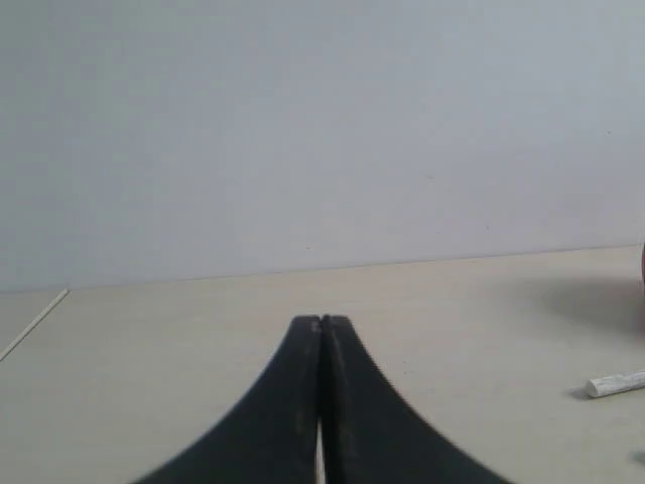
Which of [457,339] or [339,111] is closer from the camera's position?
[457,339]

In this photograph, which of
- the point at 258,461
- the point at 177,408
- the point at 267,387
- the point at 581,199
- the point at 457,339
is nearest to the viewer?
the point at 258,461

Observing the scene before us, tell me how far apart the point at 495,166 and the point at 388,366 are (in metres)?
0.31

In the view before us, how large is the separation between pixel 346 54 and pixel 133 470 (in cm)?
47.4

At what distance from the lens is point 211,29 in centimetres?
57.7

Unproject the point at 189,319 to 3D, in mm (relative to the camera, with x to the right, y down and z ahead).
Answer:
(-159, 121, 604)

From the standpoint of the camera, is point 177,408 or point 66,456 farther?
point 177,408

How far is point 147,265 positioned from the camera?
27.30 inches

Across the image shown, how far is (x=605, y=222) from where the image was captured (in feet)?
2.23

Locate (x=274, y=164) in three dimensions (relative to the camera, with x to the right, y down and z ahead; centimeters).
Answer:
(-6.0, -7.1, 64.2)

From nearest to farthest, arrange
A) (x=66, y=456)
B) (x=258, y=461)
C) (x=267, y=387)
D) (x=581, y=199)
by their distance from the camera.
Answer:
1. (x=258, y=461)
2. (x=267, y=387)
3. (x=66, y=456)
4. (x=581, y=199)

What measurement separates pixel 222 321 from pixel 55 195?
0.917ft

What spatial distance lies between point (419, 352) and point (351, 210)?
22.9 centimetres

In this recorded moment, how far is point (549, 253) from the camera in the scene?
689 millimetres

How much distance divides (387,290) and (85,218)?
1.344ft

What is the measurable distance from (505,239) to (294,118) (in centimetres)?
33.4

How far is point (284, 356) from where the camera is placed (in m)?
0.09

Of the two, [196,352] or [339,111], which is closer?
[196,352]

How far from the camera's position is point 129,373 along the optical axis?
1.673 ft

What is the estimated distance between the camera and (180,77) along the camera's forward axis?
1.960 ft

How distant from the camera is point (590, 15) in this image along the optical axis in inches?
22.90

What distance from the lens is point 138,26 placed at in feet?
1.89

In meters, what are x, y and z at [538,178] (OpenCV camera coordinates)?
(0.286, -0.053, 0.656)
